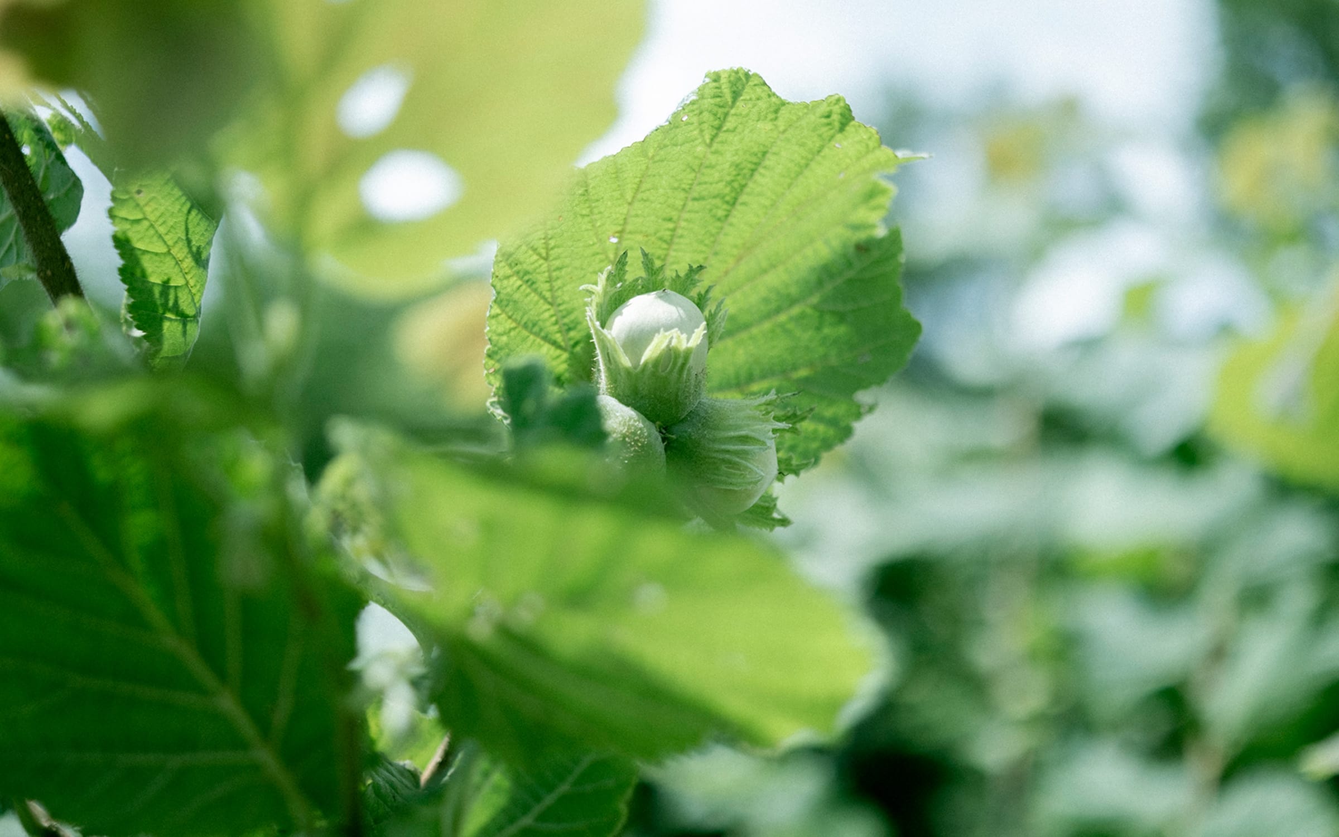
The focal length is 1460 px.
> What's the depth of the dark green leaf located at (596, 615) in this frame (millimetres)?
170 millimetres
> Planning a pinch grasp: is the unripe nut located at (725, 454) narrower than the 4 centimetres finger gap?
Yes
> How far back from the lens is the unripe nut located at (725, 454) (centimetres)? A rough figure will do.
23 centimetres
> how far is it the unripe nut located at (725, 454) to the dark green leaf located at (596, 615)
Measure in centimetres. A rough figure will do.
7 centimetres
